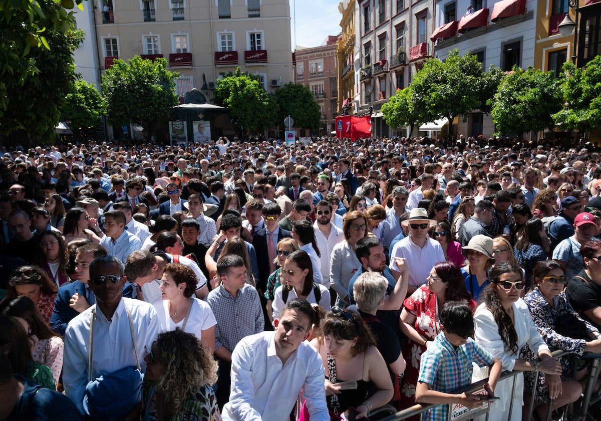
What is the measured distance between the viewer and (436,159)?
46.1ft

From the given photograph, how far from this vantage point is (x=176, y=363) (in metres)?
2.39

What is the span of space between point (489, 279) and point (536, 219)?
185 cm

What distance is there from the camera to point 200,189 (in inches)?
281

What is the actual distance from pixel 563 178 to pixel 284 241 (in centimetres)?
608

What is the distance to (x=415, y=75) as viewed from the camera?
79.8 feet

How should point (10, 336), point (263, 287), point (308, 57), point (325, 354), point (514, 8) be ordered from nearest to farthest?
point (10, 336) < point (325, 354) < point (263, 287) < point (514, 8) < point (308, 57)

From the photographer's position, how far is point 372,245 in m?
4.07

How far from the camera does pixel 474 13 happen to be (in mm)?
25141

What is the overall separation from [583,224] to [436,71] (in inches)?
780

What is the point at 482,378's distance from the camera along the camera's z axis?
3115 millimetres

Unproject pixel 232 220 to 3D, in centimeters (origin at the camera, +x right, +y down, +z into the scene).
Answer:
(-75, 11, 484)

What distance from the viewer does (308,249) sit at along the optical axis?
4.70 m

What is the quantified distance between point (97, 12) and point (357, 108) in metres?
26.1

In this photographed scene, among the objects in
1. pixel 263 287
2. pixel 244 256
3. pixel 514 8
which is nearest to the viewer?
pixel 244 256

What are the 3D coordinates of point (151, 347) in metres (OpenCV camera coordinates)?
(-0.92, 0.85, 2.73)

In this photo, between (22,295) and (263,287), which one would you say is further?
(263,287)

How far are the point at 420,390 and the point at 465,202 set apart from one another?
389 centimetres

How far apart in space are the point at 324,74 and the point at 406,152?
53137mm

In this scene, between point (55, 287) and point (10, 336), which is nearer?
point (10, 336)

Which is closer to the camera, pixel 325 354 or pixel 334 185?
pixel 325 354

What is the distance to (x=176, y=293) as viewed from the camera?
3.34 m

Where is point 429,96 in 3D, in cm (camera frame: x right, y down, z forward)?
(654, -573, 2227)
